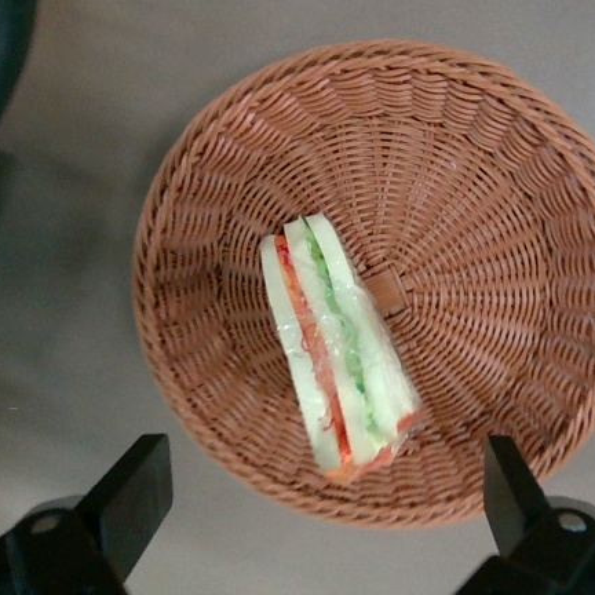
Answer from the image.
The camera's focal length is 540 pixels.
- Locate the sandwich with one point. It may not be in the frame, in which case answer not visible.
- (x=339, y=358)
- Point to the basket. It may not be in the frame, in which case answer not visible.
- (x=519, y=183)
